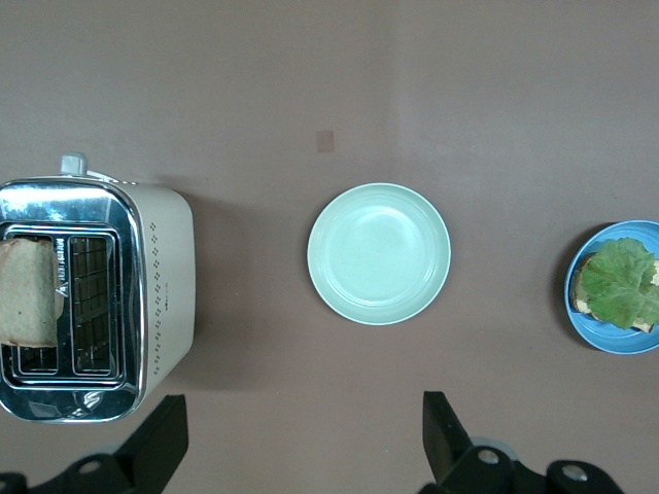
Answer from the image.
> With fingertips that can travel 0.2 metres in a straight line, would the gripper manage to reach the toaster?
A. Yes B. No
B
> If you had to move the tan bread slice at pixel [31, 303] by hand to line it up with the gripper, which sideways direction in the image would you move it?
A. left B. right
B
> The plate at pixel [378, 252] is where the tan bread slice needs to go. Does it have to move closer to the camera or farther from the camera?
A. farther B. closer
A
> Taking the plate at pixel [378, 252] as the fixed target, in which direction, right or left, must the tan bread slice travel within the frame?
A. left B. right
B
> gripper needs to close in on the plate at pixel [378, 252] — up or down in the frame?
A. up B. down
A
